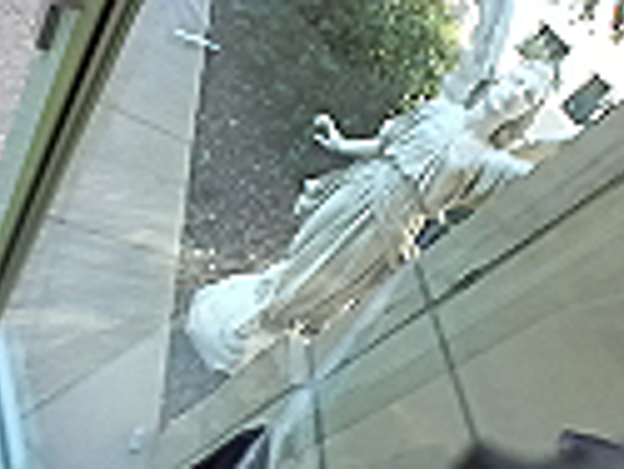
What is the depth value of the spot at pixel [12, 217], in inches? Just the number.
39.7
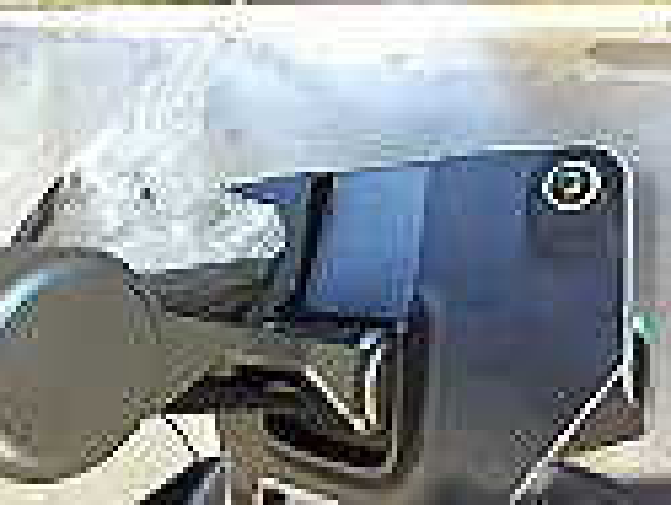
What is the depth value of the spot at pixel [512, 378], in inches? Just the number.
20.3
